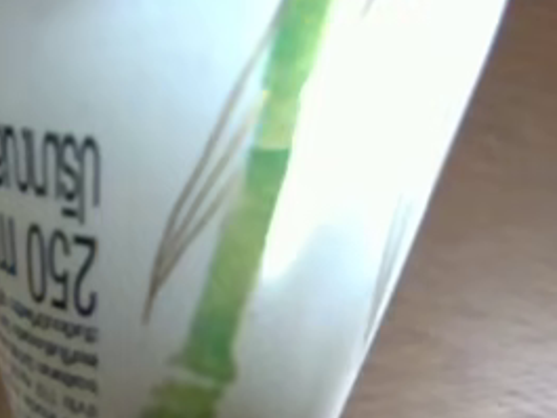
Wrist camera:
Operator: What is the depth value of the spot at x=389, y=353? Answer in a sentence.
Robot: The spot at x=389, y=353 appears at a camera distance of 19 cm.
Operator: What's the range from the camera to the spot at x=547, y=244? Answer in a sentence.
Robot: The distance from the camera to the spot at x=547, y=244 is 19 cm.
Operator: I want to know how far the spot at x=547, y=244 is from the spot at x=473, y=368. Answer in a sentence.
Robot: The estimated distance from the spot at x=473, y=368 to the spot at x=547, y=244 is 4 cm.
